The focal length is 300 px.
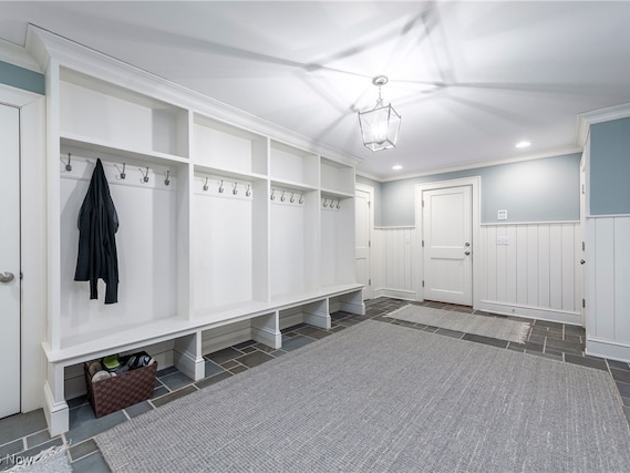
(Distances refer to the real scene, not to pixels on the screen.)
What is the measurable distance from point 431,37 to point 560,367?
296 centimetres

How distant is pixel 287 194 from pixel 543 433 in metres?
3.31

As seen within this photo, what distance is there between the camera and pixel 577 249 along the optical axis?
3883 millimetres

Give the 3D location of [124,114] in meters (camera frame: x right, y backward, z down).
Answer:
(-1.57, -2.50, -1.01)

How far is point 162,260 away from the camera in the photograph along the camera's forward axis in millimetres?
2746

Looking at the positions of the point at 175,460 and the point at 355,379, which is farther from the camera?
the point at 355,379

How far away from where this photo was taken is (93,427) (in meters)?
1.92

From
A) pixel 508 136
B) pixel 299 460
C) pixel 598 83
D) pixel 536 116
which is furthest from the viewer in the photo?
pixel 508 136

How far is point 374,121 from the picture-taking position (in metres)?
2.34

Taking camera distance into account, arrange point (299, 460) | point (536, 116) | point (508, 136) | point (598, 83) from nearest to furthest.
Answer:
point (299, 460) < point (598, 83) < point (536, 116) < point (508, 136)

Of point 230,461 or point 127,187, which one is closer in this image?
point 230,461

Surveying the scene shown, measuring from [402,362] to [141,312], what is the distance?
240cm

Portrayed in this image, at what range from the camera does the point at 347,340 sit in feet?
11.1

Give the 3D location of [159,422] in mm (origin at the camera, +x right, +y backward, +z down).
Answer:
(-989, -1930, 1193)

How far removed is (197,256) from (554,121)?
160 inches

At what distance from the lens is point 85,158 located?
2322 mm

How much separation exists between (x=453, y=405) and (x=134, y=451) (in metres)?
2.01

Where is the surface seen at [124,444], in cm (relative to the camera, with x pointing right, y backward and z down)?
(-108, -173, 119)

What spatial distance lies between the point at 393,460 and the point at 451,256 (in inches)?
162

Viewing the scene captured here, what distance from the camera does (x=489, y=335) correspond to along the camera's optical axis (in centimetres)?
350

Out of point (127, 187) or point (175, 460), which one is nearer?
point (175, 460)

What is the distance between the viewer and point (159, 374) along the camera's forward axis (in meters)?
2.65

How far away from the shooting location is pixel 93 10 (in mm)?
1702
